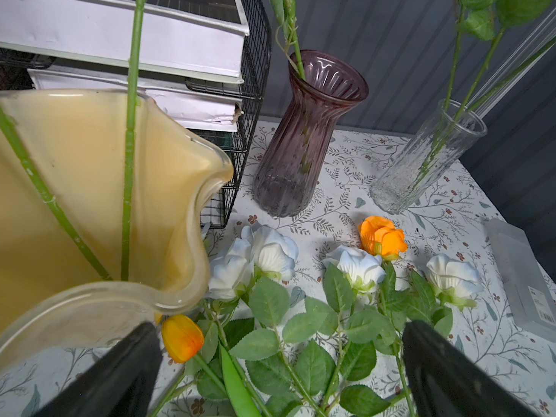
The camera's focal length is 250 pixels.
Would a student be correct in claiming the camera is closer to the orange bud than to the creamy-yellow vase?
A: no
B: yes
A: no
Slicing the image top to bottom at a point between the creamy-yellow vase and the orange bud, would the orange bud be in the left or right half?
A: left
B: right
B: right
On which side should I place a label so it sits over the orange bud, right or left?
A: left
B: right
A: left
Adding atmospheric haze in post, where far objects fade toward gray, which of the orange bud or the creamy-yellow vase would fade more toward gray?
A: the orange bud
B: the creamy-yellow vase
A: the orange bud
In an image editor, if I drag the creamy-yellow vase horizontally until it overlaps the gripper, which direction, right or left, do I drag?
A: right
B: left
A: right
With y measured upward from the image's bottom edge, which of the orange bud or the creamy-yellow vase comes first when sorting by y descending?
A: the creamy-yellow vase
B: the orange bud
A: the creamy-yellow vase
